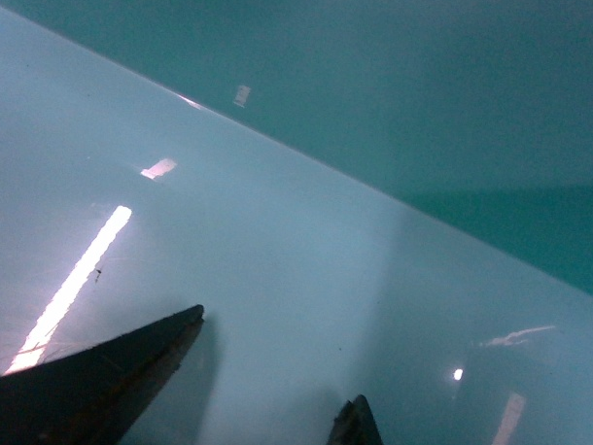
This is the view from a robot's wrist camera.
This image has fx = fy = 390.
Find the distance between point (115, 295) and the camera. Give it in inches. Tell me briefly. The camera is separated from point (115, 295) by 4.2 in.
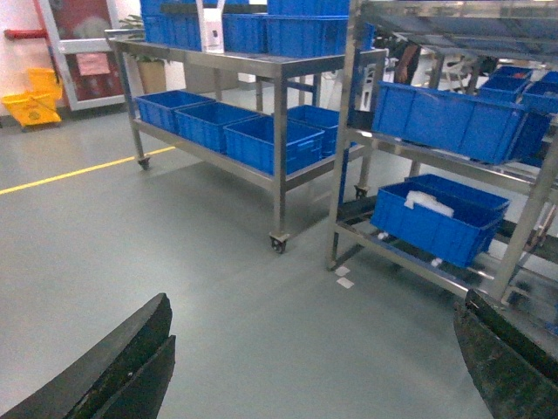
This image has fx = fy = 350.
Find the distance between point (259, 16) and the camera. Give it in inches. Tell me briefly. The camera is separated from point (259, 16) by 64.1 in.
